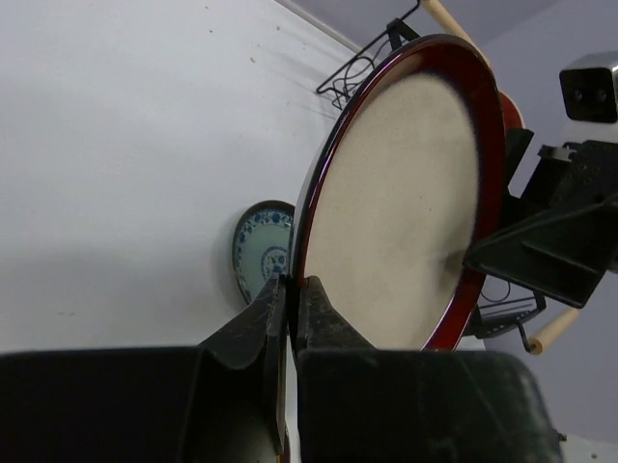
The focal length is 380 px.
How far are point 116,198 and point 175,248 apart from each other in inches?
2.46

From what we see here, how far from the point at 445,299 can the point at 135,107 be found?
31.6cm

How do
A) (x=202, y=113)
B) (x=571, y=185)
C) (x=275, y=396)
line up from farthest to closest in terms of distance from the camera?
(x=202, y=113) → (x=571, y=185) → (x=275, y=396)

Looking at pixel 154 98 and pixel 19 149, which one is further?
pixel 154 98

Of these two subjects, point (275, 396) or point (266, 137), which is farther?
point (266, 137)

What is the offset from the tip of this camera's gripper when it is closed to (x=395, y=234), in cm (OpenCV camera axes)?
(5.2, -1.7, 5.8)

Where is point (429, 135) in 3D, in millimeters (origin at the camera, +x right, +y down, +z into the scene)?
(63, -55, 203)

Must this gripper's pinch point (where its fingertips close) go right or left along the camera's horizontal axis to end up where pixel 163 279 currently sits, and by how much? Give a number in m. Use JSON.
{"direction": "left", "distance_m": 0.117}

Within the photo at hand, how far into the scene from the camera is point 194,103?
1.317ft

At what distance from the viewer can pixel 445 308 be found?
0.872 ft

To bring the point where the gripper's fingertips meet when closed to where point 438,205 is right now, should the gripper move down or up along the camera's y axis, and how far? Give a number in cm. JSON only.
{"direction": "up", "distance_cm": 3.6}

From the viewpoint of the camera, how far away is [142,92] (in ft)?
1.171

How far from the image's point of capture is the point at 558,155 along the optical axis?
27.1 centimetres

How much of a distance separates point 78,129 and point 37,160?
0.044 metres

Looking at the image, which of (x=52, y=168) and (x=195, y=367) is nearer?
(x=195, y=367)

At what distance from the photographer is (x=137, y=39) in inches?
14.64

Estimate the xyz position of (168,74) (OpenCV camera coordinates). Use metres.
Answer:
(-0.148, -0.168, 0.387)

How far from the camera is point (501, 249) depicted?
0.221 metres

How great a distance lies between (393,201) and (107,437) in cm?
18.4

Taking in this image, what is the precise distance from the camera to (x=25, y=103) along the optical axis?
0.280 m

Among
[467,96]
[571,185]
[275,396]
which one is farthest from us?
[571,185]

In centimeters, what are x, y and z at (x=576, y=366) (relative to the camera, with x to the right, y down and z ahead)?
(50.7, 24.7, 71.5)

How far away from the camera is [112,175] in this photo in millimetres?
312

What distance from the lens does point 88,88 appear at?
1.046ft

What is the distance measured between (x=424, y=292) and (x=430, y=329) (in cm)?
3.1

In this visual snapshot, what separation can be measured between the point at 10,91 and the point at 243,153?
0.214 m

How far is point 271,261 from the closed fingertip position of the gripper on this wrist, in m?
0.265
